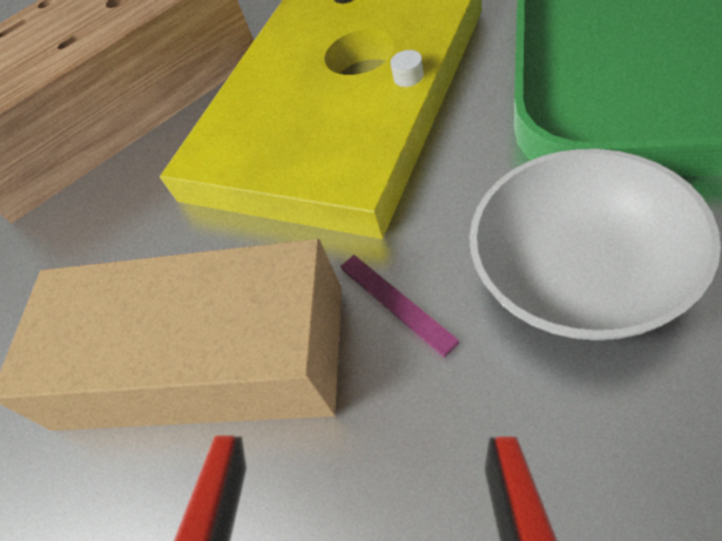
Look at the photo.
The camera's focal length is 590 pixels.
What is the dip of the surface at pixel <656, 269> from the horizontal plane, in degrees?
25
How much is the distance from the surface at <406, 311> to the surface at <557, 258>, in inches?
3
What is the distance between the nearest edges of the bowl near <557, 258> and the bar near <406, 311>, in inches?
1
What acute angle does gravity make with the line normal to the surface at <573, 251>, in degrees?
0
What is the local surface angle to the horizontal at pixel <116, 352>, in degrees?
0
